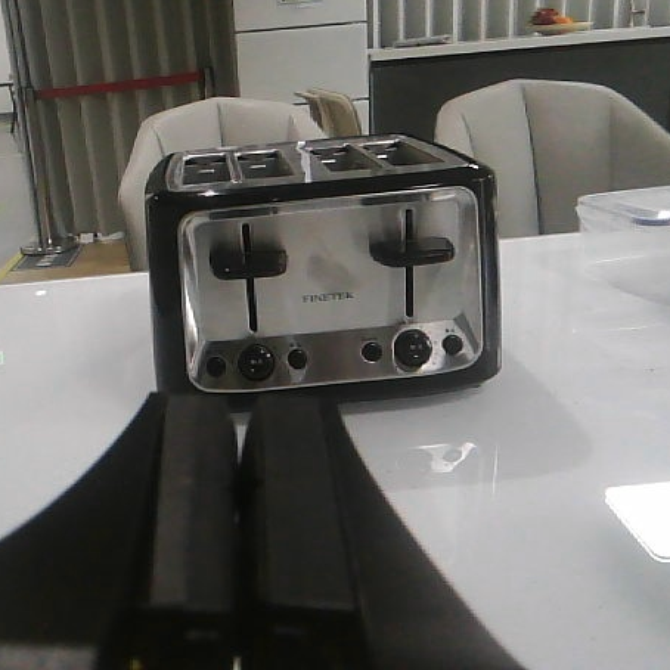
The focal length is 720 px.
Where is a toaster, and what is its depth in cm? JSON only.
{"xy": [325, 263], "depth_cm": 51.3}
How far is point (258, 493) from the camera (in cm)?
9.0
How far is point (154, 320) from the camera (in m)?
0.531
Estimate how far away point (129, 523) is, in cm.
8.0
